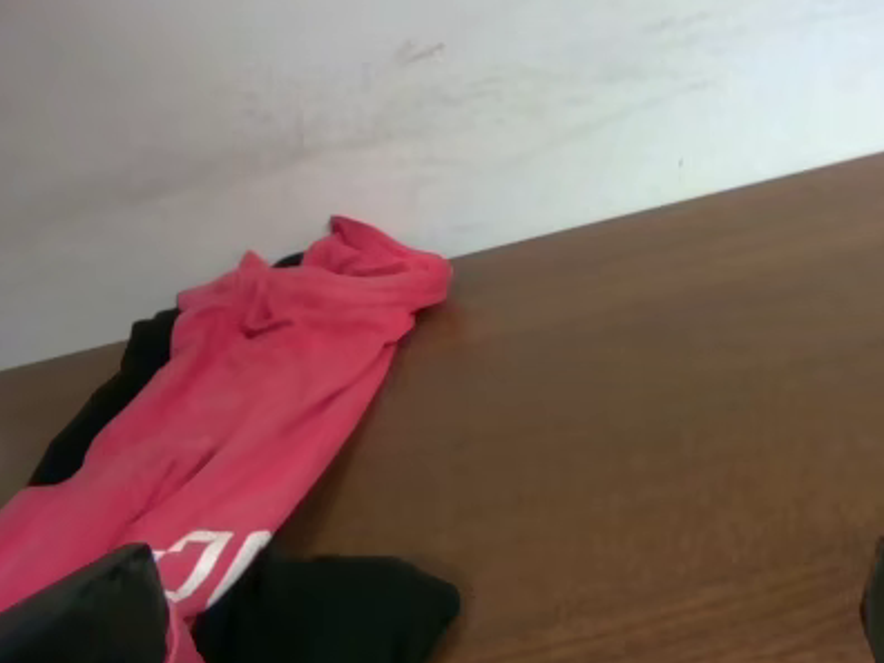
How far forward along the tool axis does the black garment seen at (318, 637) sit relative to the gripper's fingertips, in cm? 13.5 cm
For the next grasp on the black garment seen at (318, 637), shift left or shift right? left
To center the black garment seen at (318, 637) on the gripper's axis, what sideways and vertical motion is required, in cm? left by 8.1 cm, down by 17.1 cm
